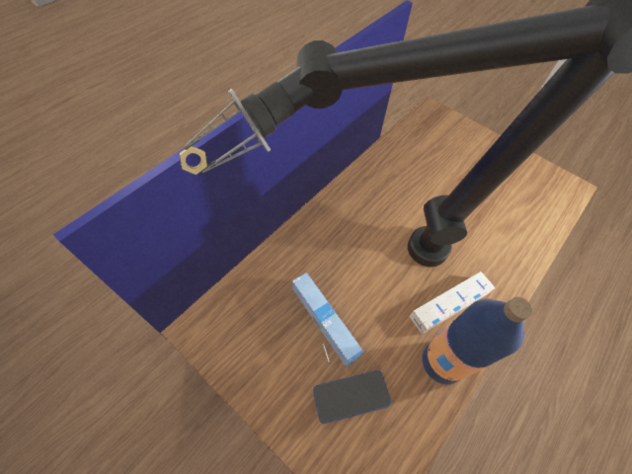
est. distance the spot at pixel x=333, y=337 to the nut @ x=193, y=169: 40.5 cm
the box @ x=450, y=302 z distance from camera: 78.4 cm
camera range to the bottle @ x=476, y=339: 54.0 cm
range the phone @ x=351, y=396 to the box @ x=450, y=302: 28.5 cm
